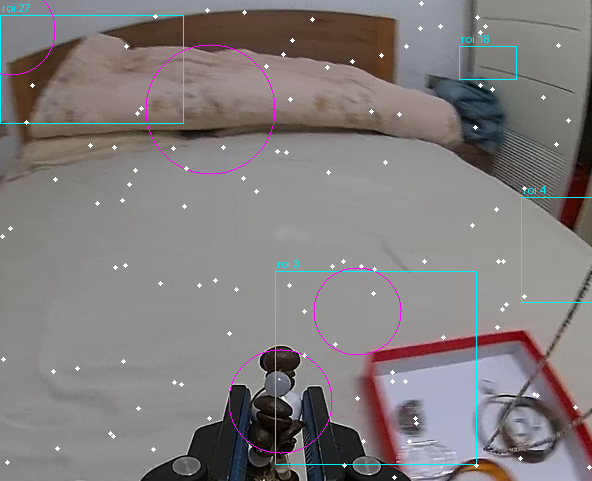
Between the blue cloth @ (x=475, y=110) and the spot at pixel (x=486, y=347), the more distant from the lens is the blue cloth @ (x=475, y=110).
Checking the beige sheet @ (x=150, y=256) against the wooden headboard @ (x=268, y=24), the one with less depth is the beige sheet.
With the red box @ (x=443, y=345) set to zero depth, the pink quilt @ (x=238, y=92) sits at 0.81 m.
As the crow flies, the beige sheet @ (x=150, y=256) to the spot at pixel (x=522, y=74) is 1.78 m.
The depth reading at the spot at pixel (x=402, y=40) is 1.62 m.
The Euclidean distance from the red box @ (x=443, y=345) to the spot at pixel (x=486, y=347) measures 0.06 m.
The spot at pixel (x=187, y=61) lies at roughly 1.30 m from the camera.
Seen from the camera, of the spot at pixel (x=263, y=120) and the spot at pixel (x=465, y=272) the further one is the spot at pixel (x=263, y=120).
